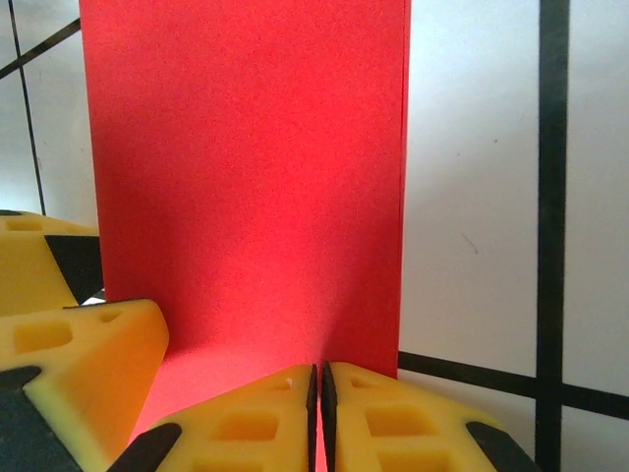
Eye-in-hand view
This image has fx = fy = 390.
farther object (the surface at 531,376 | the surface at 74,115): the surface at 74,115
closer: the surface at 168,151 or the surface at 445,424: the surface at 445,424
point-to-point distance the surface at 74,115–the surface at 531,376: 16.9 centimetres
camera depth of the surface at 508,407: 7.1 centimetres
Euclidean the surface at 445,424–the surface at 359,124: 5.7 centimetres
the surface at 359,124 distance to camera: 7.9 centimetres
